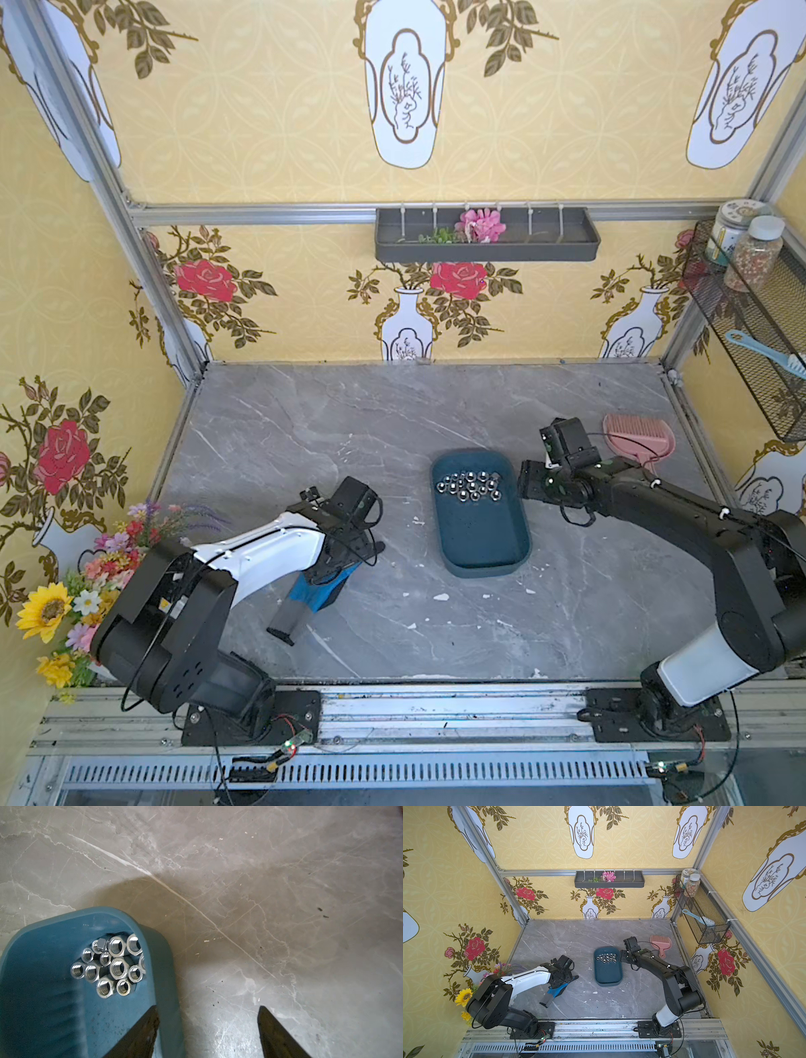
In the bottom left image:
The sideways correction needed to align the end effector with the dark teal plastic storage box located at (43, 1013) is 20 centimeters to the left.
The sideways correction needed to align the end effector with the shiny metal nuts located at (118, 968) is 11 centimeters to the left.
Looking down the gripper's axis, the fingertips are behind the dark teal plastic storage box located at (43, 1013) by 5 centimeters.
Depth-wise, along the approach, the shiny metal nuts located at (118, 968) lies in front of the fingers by 7 centimeters.
